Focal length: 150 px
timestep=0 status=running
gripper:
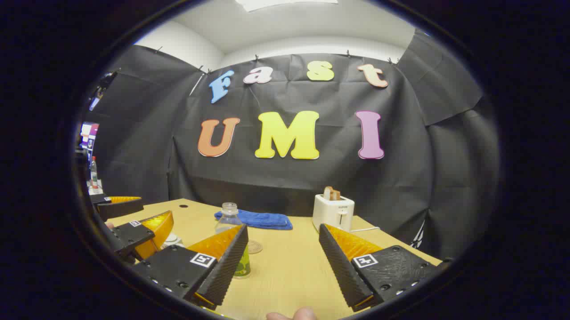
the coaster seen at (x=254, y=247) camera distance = 0.38 metres
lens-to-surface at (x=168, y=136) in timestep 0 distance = 0.90 metres
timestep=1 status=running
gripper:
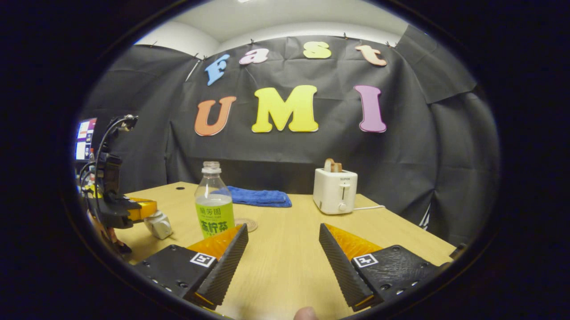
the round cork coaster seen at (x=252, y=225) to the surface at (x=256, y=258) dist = 0.15 metres
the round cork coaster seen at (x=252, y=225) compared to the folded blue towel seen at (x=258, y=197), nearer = the round cork coaster
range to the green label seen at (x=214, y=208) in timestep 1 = 0.17 metres
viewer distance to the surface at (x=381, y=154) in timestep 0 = 0.61 metres
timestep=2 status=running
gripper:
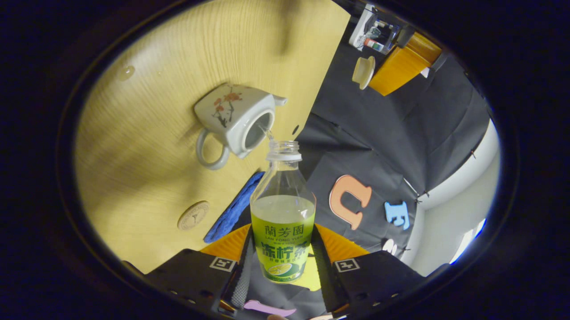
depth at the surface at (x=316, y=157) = 0.83 metres
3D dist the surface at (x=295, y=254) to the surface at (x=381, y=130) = 1.07 metres
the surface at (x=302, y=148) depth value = 0.85 metres
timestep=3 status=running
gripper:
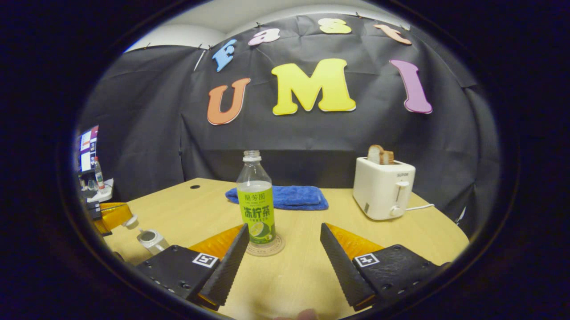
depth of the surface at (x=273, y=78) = 0.59 metres
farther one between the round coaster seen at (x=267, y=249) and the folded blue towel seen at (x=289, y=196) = the folded blue towel
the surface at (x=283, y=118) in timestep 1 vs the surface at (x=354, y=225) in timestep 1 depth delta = 0.36 metres
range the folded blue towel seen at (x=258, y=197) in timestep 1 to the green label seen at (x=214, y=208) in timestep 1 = 0.43 metres
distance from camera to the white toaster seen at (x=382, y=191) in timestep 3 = 0.28 metres
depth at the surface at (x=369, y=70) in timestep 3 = 0.41 metres
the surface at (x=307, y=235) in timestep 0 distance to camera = 0.50 metres
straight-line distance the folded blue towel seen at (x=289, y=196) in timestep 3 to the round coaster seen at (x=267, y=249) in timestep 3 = 0.25 metres
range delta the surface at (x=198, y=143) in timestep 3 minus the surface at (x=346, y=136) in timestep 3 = 0.31 metres
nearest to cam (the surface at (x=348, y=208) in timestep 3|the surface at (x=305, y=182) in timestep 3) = the surface at (x=348, y=208) in timestep 3
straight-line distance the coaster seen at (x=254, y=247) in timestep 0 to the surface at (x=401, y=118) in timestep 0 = 1.06 metres
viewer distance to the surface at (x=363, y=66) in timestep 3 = 0.41 metres
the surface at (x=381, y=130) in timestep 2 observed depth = 0.85 metres
